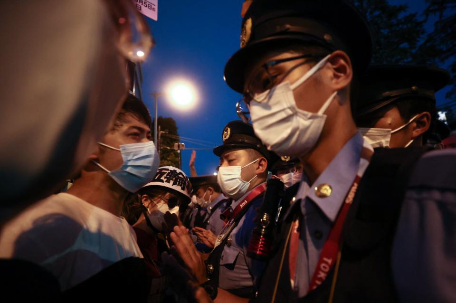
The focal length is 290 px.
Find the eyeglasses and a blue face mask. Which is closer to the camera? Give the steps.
Eyeglasses: pixel (270, 78), depth ≈ 46.5 cm
Blue face mask: pixel (135, 165), depth ≈ 67.5 cm
Depths: 46.5 < 67.5
Closer to the camera: eyeglasses
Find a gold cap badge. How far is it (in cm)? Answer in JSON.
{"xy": [246, 32], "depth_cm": 50.9}
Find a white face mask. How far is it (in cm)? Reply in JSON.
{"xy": [288, 118], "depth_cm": 45.1}
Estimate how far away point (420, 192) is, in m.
0.311
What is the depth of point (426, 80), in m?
0.710
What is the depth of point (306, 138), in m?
0.436
